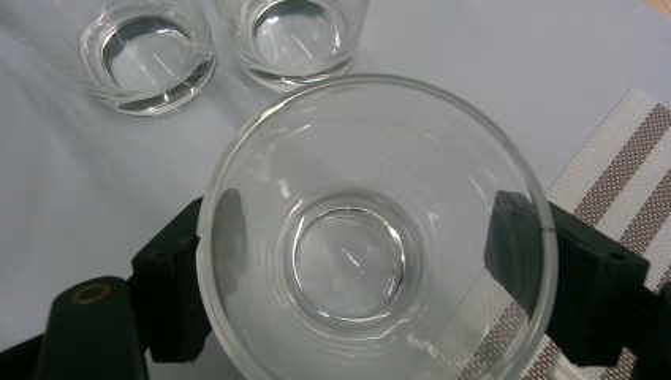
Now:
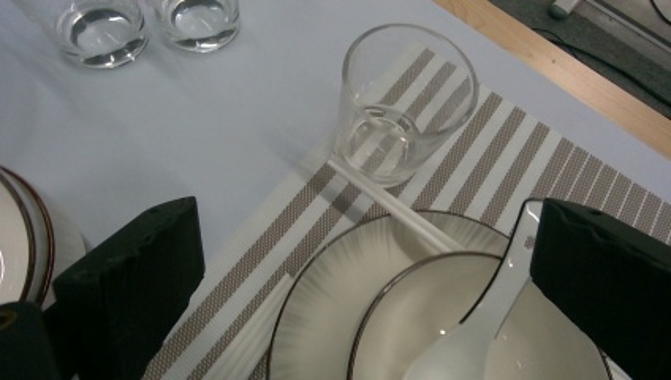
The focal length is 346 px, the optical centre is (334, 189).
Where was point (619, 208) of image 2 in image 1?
out of view
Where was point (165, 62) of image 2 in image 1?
[239, 108]
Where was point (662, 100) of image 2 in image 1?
out of view
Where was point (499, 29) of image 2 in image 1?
out of view
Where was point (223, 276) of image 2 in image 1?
out of view
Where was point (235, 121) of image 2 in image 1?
[347, 222]
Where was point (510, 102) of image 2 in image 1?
out of view
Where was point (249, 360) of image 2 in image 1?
out of view
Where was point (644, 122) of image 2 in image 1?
out of view
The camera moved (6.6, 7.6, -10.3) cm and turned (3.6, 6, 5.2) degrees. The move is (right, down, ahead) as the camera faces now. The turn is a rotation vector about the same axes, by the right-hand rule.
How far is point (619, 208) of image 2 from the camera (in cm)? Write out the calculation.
Match in image 1: out of view, so can't triangulate
Depth by eye ~ 26.1 cm
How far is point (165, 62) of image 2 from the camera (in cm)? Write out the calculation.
Match in image 1: (239, 108)
Lens distortion: small
Without the rotation = (239, 108) rotated by (-3.6, -6, -5.2) degrees = (194, 139)
Disparity in y = 139 - 62 = 77 px
Pixels from centre = 139 - 189 = -50 px
Depth = (focal length * move down - pixels from centre * move ahead) / disparity = (346 * 7.6 - (-50) * (-10.3)) / 77 = (2629.6 - 515) / 77 = 2114.6 / 77 = 27.5 cm
